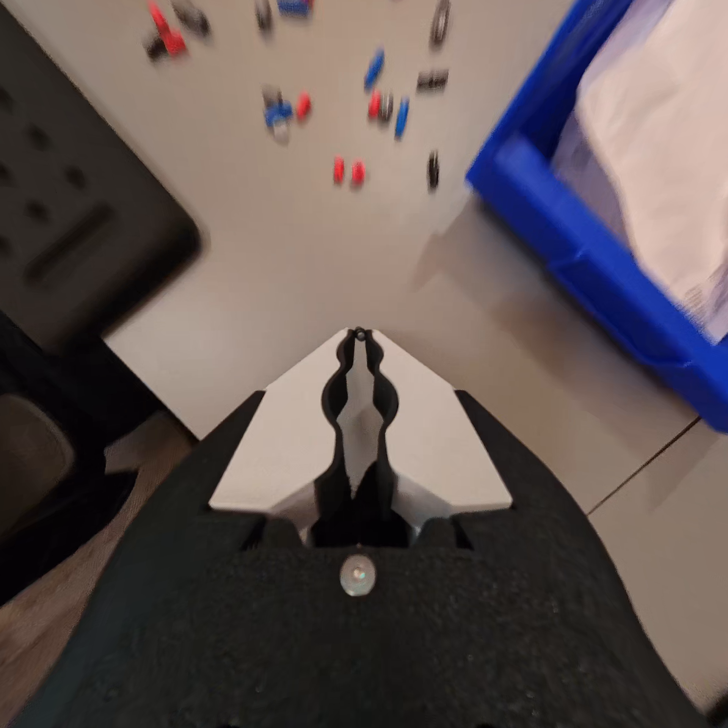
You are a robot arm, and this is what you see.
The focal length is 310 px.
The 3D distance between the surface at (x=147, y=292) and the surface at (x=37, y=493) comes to 15 cm.
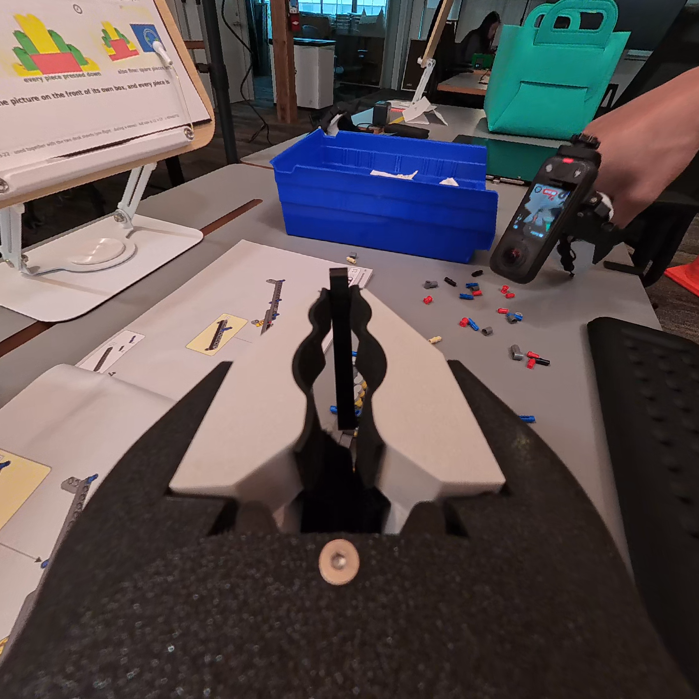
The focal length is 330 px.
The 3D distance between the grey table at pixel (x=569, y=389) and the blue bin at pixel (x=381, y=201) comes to 29 cm.
